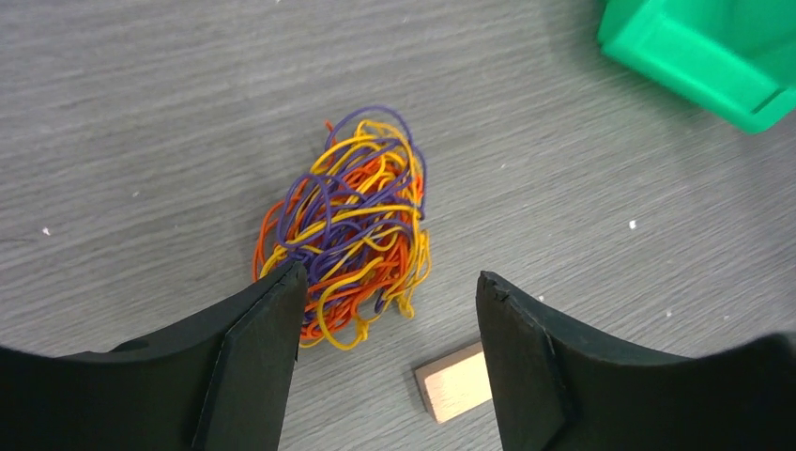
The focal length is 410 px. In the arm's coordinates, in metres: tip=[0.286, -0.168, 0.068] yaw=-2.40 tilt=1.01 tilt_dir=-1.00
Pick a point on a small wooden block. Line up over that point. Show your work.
Small wooden block: at (454, 378)
Going straight down, the gripper lands at: (378, 276)
Gap right in the picture ≈ 0.045 m
Gap up in the picture ≈ -0.050 m
Picture right, in the arm's axes = (cos(yaw), sin(yaw)) = (cos(-2.40), sin(-2.40)) = (-0.737, -0.675)
Picture up, in the arm's axes = (-sin(yaw), cos(yaw)) = (0.675, -0.737)
Move = gap right * picture right + gap up * picture up = 0.045 * (-0.737, -0.675) + (-0.050) * (0.675, -0.737) = (-0.067, 0.006) m
New position = tip + move = (0.286, -0.168) + (-0.067, 0.006) = (0.219, -0.162) m
Distance to move = sqrt((-0.067)^2 + 0.006^2) = 0.067 m
Lined up before the move (within 0.02 m)? 0.067 >= 0.02, so no
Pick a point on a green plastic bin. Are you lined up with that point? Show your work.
Green plastic bin: at (711, 47)
Going straight down, the gripper lands at: (378, 276)
Gap right in the picture ≈ 0.186 m
Gap up in the picture ≈ 0.124 m
Picture right, in the arm's axes = (cos(yaw), sin(yaw)) = (cos(-2.40), sin(-2.40)) = (-0.737, -0.675)
Picture up, in the arm's axes = (-sin(yaw), cos(yaw)) = (0.675, -0.737)
Move = gap right * picture right + gap up * picture up = 0.186 * (-0.737, -0.675) + 0.124 * (0.675, -0.737) = (-0.053, -0.217) m
New position = tip + move = (0.286, -0.168) + (-0.053, -0.217) = (0.233, -0.385) m
Distance to move = sqrt((-0.053)^2 + (-0.217)^2) = 0.223 m
Lined up (within 0.02 m)? 0.223 >= 0.02, so no
